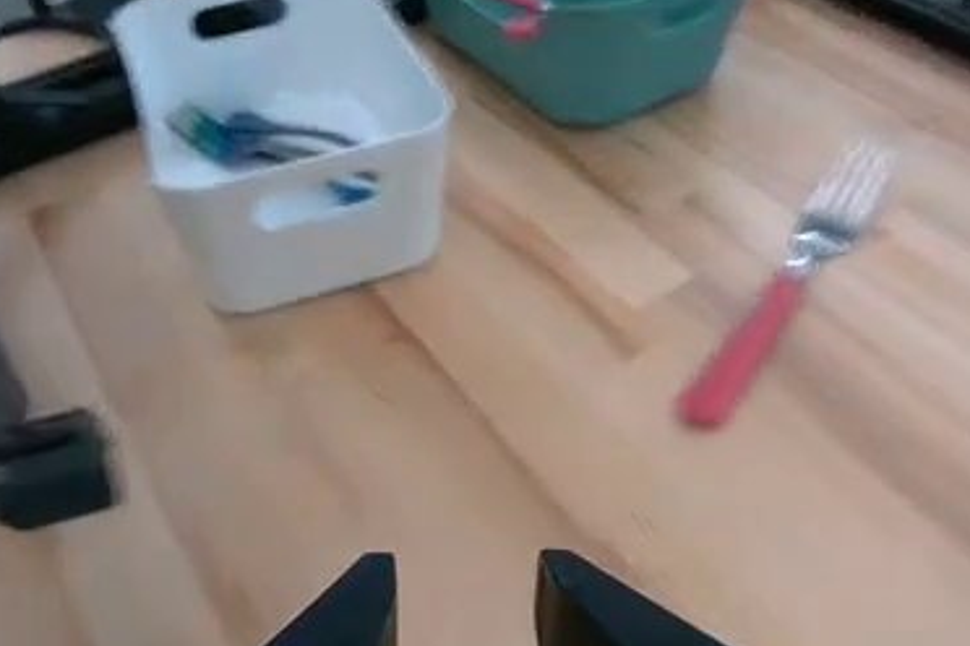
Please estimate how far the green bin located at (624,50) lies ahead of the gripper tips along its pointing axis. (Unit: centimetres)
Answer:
39.6 cm
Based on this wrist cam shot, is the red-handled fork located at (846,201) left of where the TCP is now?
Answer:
no
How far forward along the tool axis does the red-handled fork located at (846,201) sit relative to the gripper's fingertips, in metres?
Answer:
0.351 m
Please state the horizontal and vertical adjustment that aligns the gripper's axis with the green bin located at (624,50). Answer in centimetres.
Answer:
right 11.0 cm, up 9.1 cm
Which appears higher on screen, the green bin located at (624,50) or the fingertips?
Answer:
the green bin located at (624,50)
